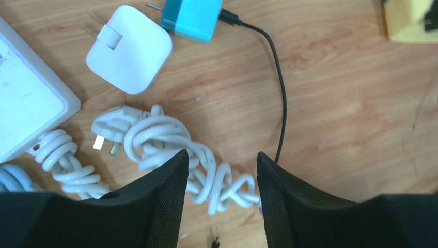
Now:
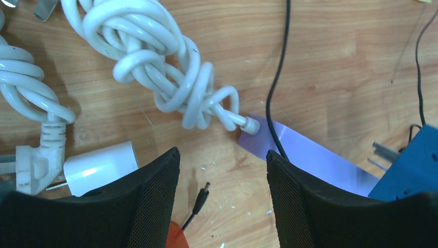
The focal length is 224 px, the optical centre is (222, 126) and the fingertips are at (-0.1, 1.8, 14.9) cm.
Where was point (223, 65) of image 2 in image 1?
[229, 144]
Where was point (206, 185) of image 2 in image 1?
[216, 238]
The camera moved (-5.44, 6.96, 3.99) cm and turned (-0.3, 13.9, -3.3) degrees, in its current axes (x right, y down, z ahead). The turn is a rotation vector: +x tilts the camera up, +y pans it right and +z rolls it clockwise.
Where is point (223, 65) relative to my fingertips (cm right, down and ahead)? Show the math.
Same point in image 1: (229, 144)
Lens distortion: small
With the camera's turn undone = (229, 144) rotated by (0.3, -13.9, 3.3) degrees = (173, 142)
Parallax in y = 142 - 65 = 77 px
Pixels from centre = 142 - 126 = 16 px
Depth = (focal length × move down - pixels from centre × move ahead) / parallax = (224 × 6.96 - 16 × 3.99) / 77 = (1559.04 - 63.84) / 77 = 1495.2 / 77 = 19.4 cm
Right of the camera = (x - centre x) × depth / focal length = (223 - 222) × 19.4 / 224 = 0.1 cm
Down from the camera = (y - centre y) × depth / focal length = (65 - 126) × 19.4 / 224 = -5.3 cm
From the fingertips = (right, down, depth) - fingertips = (0.1, -5.3, 19.4) - (-0.1, 1.8, 14.9) = (0.2, -7.1, 4.5) cm
Would the fingertips close on that exact spot? no
